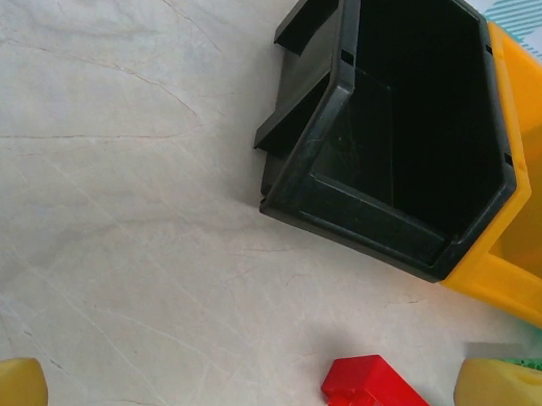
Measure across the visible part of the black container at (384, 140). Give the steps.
Actual size ≈ 14.5 cm
Edges: (283, 69), (511, 161)
Size in pixels = √((511 - 283)² + (161 - 69)²) = 246 px
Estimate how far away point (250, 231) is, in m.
0.22
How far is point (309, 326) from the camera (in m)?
0.21
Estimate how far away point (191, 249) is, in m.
0.20
